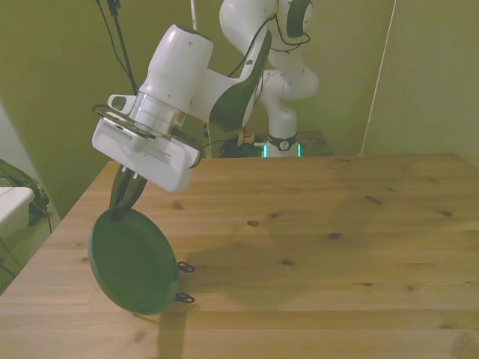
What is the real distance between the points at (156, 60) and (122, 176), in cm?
20.0
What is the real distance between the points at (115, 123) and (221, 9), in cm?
34.1
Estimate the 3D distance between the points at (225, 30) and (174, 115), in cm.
29.5
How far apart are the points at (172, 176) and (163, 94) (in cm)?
12.8
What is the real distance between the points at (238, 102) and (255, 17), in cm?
21.6
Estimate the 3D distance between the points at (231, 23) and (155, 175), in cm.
37.2
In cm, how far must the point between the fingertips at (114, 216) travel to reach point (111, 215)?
1.2
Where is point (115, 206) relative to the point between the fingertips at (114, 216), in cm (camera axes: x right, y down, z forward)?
0.7, -1.8, -1.4
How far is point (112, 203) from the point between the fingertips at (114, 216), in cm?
2.6
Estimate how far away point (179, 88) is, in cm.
45.4
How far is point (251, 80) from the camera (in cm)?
54.9
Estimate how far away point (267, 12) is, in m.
0.637
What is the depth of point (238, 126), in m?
0.542
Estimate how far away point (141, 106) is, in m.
0.450
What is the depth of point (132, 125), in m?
0.492
